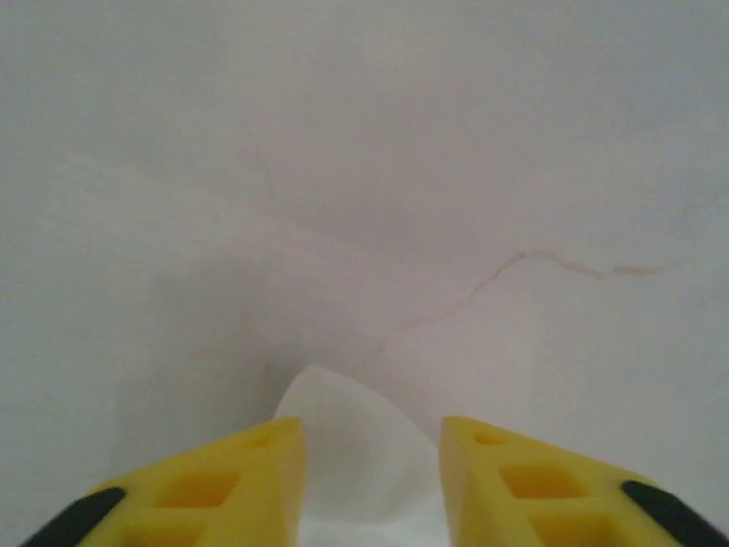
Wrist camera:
Is the cloth near (354, 457) at a shallower depth than point (472, 96)? Reply YES or NO.
Answer: YES
Which of the two, point (56, 37) or point (382, 34), is further from the camera? Tell me briefly.
Answer: Probably point (382, 34).
Which of point (530, 246) and point (297, 296) is at the front, depth-wise? Tell me briefly.
Answer: Point (297, 296) is closer to the camera.
Let me check the distance from point (382, 34) to the cloth near (354, 457). In millimetres, please. Tell me briefly.
Answer: Close to 134 mm.
What's the z-distance of point (420, 206) from the camera (millimetres)? Tell me briefly.
Answer: 147 mm from the camera.
Point (279, 258) closer than 200 mm to the lens? Reply YES or NO.
Answer: YES
Estimate the distance that separates point (56, 37) and point (530, 246). In millimetres, please. Tell me briefly.
Answer: Somewhere around 156 mm.
